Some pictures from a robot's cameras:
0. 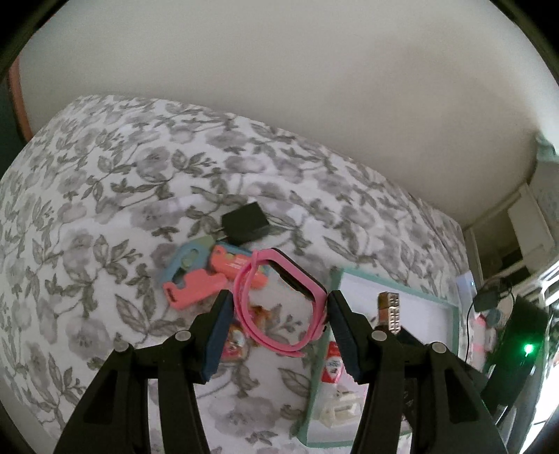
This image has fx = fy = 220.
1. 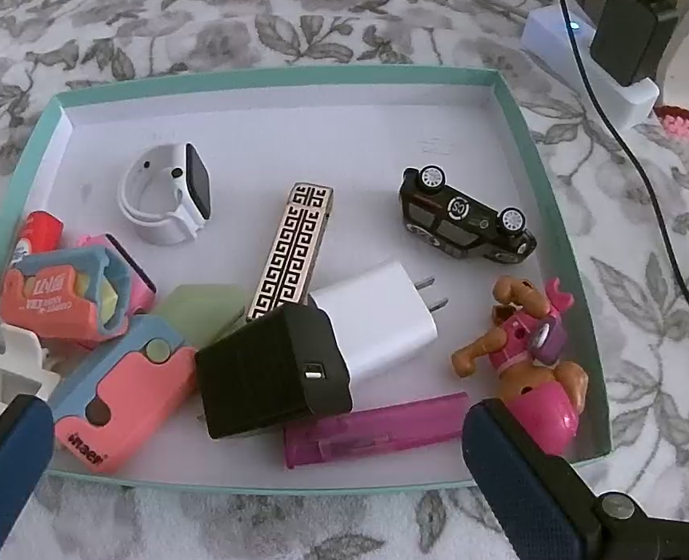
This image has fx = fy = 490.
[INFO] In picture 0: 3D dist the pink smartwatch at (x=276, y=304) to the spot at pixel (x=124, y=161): 34.2 cm
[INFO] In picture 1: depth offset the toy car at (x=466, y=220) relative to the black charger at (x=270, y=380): 5.7 cm
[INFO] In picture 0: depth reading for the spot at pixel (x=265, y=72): 34.3 cm
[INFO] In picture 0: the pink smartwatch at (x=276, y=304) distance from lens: 25.5 cm
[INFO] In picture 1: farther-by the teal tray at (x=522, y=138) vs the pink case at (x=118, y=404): 8.6 cm
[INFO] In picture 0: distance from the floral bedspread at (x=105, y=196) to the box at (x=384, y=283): 44.3 cm
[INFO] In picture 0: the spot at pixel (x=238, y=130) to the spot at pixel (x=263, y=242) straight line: 24.5 cm
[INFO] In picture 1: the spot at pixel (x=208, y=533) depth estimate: 18.4 cm
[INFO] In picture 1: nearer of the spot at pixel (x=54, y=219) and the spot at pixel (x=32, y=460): The spot at pixel (x=32, y=460)
